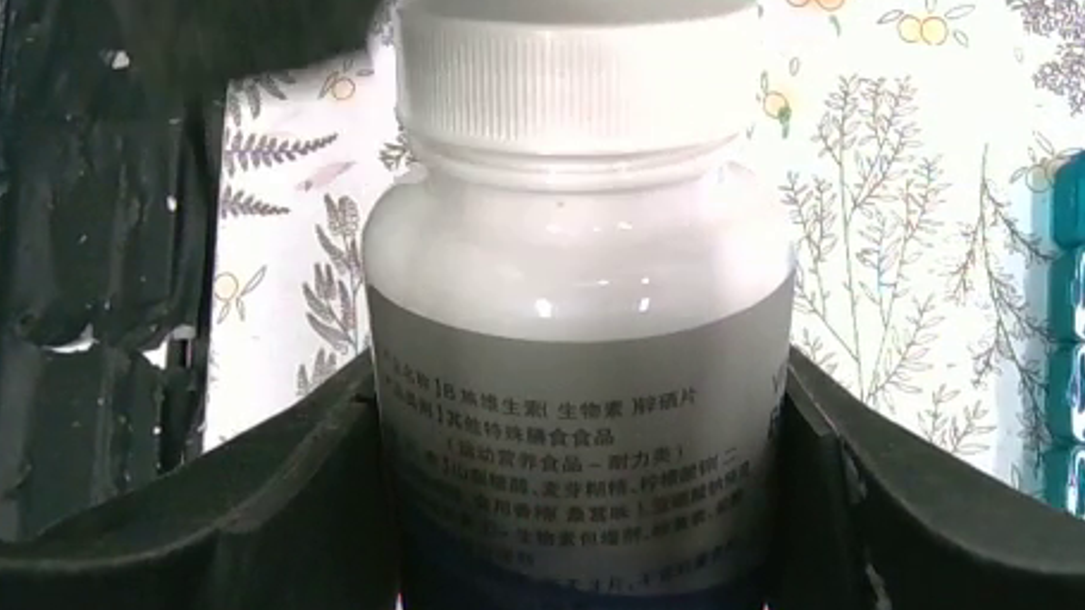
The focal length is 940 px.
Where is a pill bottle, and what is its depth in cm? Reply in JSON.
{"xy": [580, 268], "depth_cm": 9.0}
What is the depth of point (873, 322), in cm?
29.2
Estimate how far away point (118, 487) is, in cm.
28.8
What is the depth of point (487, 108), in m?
0.09
